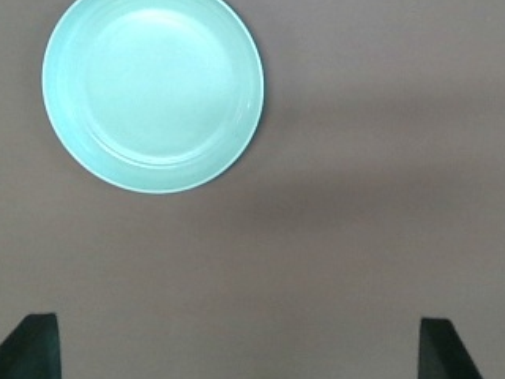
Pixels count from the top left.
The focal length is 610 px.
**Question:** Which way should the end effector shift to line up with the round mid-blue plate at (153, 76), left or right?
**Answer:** Left.

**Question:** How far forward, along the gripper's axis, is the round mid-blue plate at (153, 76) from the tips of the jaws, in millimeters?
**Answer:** Roughly 410 millimeters.

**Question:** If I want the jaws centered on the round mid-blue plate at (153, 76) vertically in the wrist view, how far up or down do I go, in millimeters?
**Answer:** Up: 44 millimeters.

